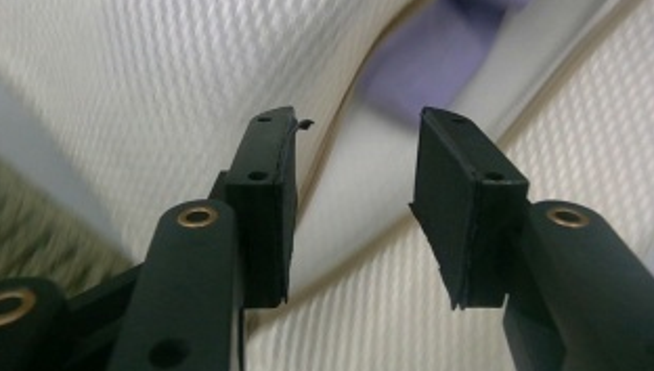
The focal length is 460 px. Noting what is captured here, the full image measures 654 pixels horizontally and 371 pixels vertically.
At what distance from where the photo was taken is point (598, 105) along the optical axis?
15.8cm

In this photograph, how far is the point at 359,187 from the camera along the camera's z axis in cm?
16.1

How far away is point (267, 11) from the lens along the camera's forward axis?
108 mm

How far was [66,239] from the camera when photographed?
0.130m
